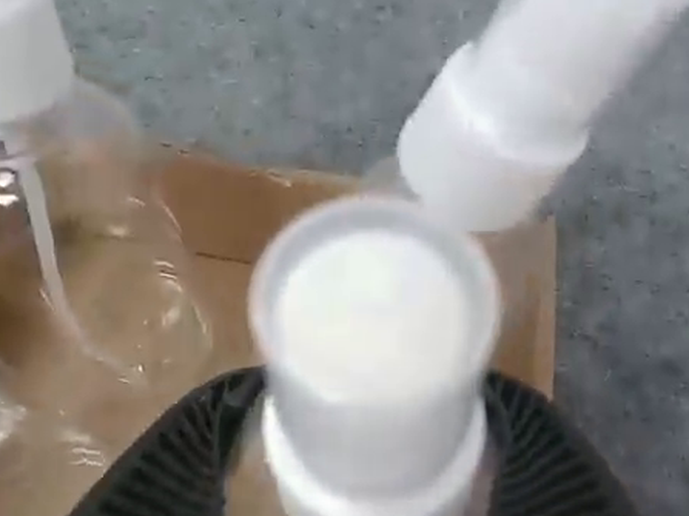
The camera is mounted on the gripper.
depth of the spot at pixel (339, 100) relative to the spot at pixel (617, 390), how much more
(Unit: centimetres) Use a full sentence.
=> The spot at pixel (339, 100) is farther from the camera than the spot at pixel (617, 390) by 6.8 centimeters.
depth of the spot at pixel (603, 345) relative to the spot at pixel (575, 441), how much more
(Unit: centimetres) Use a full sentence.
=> The spot at pixel (603, 345) is farther from the camera than the spot at pixel (575, 441) by 10.2 centimeters.
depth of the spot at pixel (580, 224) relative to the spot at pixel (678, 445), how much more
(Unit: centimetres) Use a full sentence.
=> The spot at pixel (580, 224) is farther from the camera than the spot at pixel (678, 445) by 3.6 centimeters.
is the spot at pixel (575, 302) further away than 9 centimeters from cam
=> Yes
